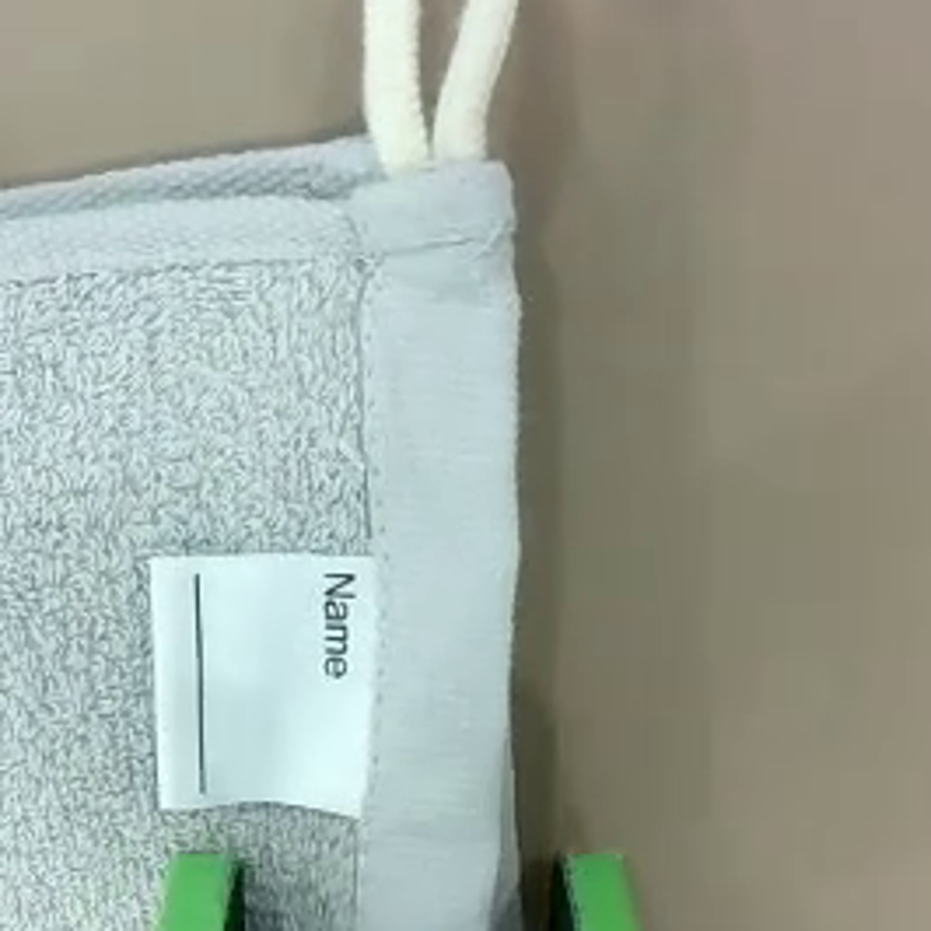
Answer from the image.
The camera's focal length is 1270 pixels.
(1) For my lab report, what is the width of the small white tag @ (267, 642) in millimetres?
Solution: 26 mm.
